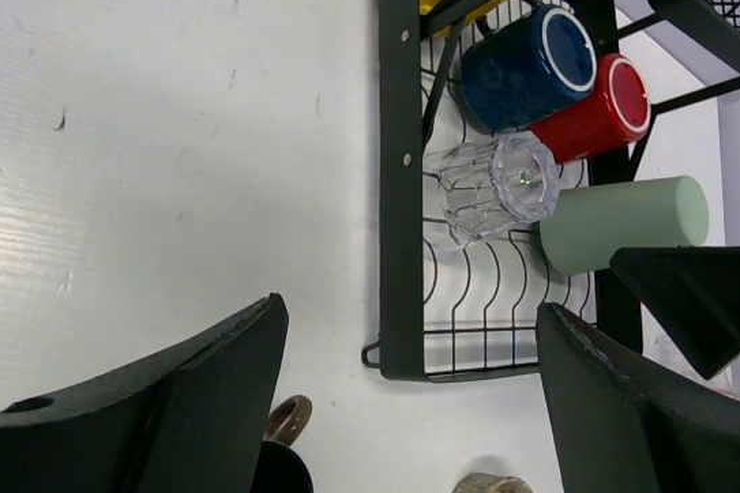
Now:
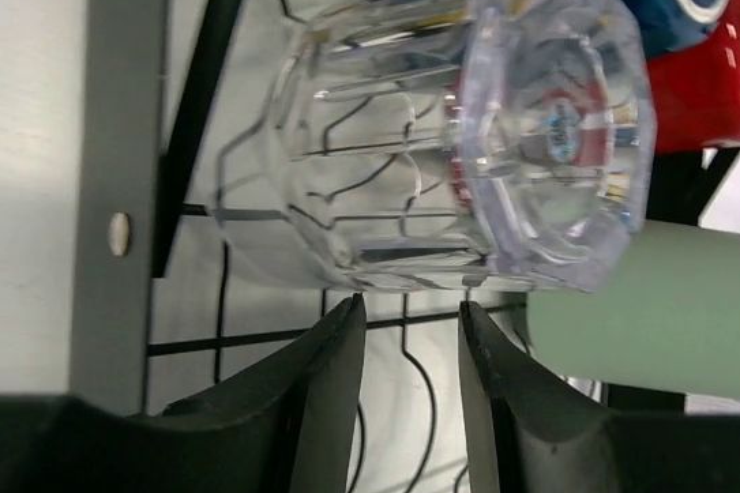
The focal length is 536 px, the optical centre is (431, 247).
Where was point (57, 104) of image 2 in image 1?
[367, 136]
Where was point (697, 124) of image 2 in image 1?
[603, 132]
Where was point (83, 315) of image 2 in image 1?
[386, 194]
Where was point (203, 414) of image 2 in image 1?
on the gripper
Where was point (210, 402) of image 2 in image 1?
on the gripper
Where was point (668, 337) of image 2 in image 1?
[601, 223]
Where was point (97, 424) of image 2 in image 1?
on the gripper
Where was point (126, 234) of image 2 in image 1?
[413, 156]
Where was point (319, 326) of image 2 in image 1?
on the gripper
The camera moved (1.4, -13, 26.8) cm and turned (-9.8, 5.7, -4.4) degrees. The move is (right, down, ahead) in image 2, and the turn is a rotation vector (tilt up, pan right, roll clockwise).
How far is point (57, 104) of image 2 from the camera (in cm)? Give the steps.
Same point in image 1: (367, 136)
Lens distortion: small
Corrected for the turn = (367, 136) rotated by (9.8, -5.7, 4.4) degrees = (320, 26)
Shift in x = 320 - 57 = 263 px
Pixels from centre = 320 - 431 = -111 px
Depth = (focal length * move right - pixels from centre * move ahead) / shift = (536 * 1.4 - (-111) * 26.8) / 263 = (750.4 - (-2974.8)) / 263 = 3725.2 / 263 = 14.2 cm
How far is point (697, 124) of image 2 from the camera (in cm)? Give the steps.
Same point in image 1: (603, 132)
Lens distortion: small
Corrected for the turn = (603, 132) rotated by (9.8, -5.7, 4.4) degrees = (565, 48)
Shift in x = 565 - 697 = -132 px
Pixels from centre = 565 - 431 = 134 px
Depth = (focal length * move right - pixels from centre * move ahead) / shift = (536 * 1.4 - 134 * 26.8) / (-132) = (750.4 - 3591.2) / (-132) = -2840.8 / (-132) = 21.5 cm
